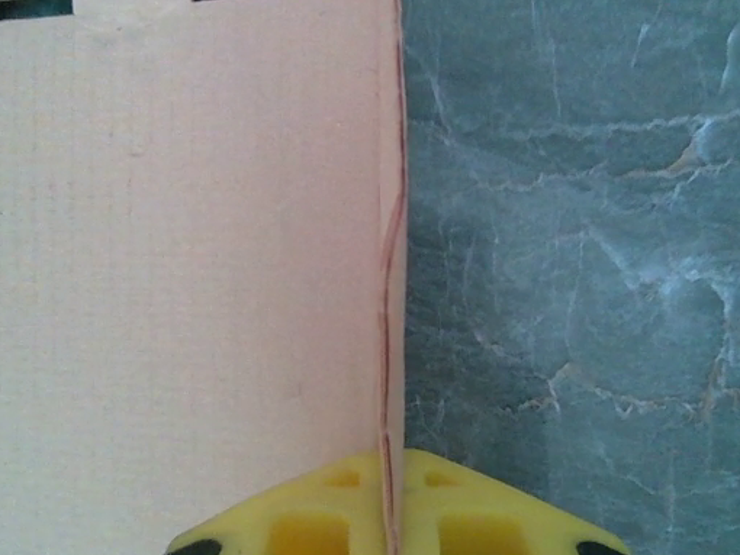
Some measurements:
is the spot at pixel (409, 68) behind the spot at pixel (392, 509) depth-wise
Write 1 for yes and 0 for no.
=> 1
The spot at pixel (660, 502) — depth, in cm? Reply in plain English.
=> That's 11.2 centimeters.
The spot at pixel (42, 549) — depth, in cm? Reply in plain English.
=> About 11.9 centimeters from the camera.
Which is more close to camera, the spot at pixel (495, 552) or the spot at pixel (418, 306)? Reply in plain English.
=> The nearer one is the spot at pixel (495, 552).
